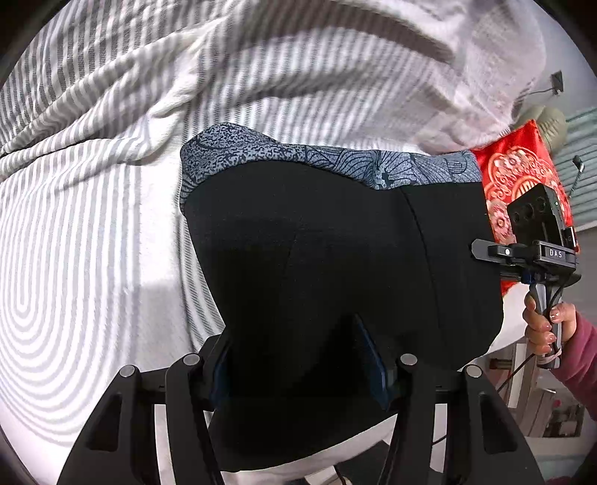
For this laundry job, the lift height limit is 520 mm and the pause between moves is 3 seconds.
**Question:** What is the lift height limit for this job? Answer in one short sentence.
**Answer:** The lift height limit is 520 mm.

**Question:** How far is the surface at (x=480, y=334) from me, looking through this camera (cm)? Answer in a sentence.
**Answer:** In camera coordinates, the surface at (x=480, y=334) has a depth of 14.6cm.

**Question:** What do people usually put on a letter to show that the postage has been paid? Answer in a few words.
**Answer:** A postage stamp

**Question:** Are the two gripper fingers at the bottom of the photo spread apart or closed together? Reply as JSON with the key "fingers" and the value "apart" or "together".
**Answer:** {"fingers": "apart"}

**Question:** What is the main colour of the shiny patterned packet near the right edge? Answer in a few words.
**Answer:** Bright red

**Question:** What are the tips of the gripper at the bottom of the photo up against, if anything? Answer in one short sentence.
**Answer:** The fingertips are up against the black fabric.

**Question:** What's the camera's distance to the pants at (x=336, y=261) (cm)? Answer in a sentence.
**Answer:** The camera is separated from the pants at (x=336, y=261) by 12.3cm.

